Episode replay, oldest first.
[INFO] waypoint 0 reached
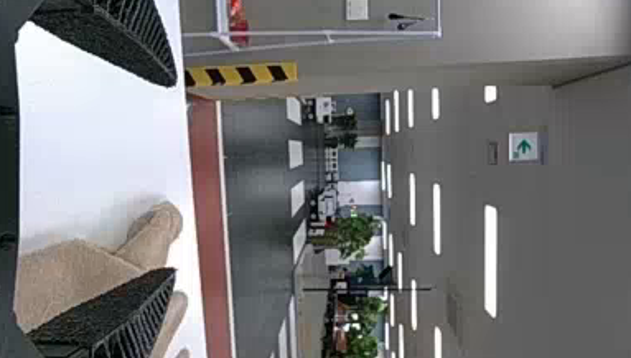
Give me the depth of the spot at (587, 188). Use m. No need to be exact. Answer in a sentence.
The distance between the camera and the spot at (587, 188) comes out to 2.4 m.
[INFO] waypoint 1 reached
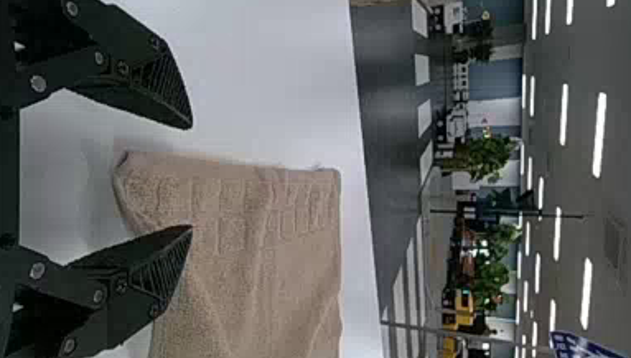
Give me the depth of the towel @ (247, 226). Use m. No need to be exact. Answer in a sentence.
Along the camera's viewing axis, the towel @ (247, 226) is 0.3 m out.
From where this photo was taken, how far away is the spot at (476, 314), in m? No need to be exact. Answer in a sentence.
Seen from the camera, the spot at (476, 314) lies at a depth of 7.7 m.
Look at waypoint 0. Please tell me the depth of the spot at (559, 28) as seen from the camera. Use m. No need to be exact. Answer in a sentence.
The distance between the lens and the spot at (559, 28) is 1.9 m.
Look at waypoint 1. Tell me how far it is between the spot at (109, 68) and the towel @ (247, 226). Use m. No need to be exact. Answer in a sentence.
Between the spot at (109, 68) and the towel @ (247, 226), the distance is 0.2 m.
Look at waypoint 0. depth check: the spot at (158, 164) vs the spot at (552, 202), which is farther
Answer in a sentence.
When the spot at (158, 164) and the spot at (552, 202) are compared by camera distance, the farther is the spot at (552, 202).
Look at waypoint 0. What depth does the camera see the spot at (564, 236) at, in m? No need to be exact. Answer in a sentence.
As far as I can tell, the spot at (564, 236) is 2.7 m from the camera.
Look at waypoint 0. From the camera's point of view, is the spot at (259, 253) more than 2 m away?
Yes.
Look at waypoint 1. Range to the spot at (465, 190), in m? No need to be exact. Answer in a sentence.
The camera sees the spot at (465, 190) at a depth of 8.5 m.
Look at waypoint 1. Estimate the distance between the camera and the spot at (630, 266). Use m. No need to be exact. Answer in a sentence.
The spot at (630, 266) is at a depth of 4.1 m.
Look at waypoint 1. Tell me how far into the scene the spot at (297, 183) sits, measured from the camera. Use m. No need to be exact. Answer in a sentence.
The spot at (297, 183) appears at a camera distance of 0.4 m.
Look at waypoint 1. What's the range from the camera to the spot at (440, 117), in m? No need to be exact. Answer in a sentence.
The distance from the camera to the spot at (440, 117) is 8.3 m.
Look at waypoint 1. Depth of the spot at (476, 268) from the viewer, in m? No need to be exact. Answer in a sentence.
The distance between the lens and the spot at (476, 268) is 8.1 m.
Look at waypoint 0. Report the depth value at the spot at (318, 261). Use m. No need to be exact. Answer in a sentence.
The spot at (318, 261) has a depth from the camera of 9.2 m.
